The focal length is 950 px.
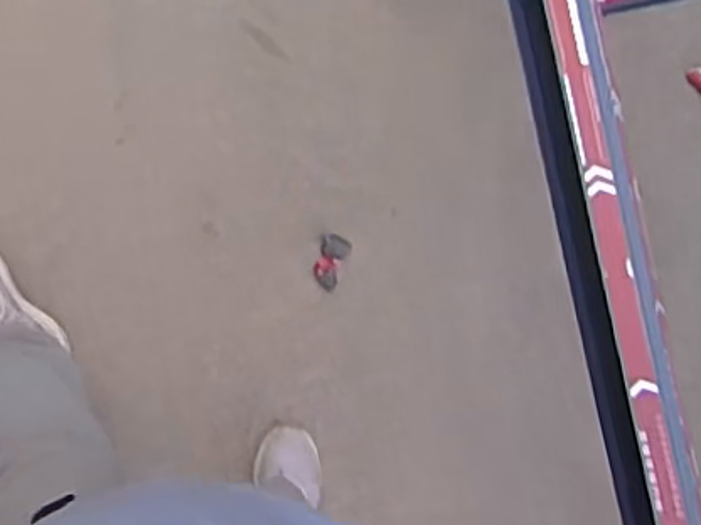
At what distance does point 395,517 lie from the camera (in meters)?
1.532

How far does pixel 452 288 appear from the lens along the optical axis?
1.562 meters

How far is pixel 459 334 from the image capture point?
156.8 centimetres

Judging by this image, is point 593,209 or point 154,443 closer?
point 593,209

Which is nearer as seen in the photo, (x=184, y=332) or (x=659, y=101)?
(x=184, y=332)

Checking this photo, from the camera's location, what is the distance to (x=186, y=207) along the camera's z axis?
1500mm

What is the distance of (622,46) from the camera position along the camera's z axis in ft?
5.411

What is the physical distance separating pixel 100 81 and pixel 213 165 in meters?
0.217

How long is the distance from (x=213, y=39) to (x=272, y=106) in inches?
5.44

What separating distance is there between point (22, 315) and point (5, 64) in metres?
0.402

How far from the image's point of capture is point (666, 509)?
758mm

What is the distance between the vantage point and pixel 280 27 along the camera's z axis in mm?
1494

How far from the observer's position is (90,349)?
1.476 metres

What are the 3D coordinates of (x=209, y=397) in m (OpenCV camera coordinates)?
(-0.224, 0.216, 1.505)

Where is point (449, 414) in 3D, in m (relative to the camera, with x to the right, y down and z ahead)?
(0.162, 0.251, 1.566)

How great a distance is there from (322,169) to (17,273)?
50.4 cm

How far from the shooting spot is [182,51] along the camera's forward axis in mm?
1475

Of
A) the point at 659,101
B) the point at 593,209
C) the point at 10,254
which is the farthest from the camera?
the point at 659,101

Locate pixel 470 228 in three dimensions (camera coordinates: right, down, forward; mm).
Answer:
(198, -57, 1560)

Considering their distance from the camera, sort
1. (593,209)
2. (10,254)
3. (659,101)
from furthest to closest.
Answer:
(659,101) → (10,254) → (593,209)

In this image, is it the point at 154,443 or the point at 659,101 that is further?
the point at 659,101

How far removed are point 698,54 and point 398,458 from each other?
848 millimetres

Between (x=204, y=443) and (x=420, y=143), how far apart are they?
0.597 meters
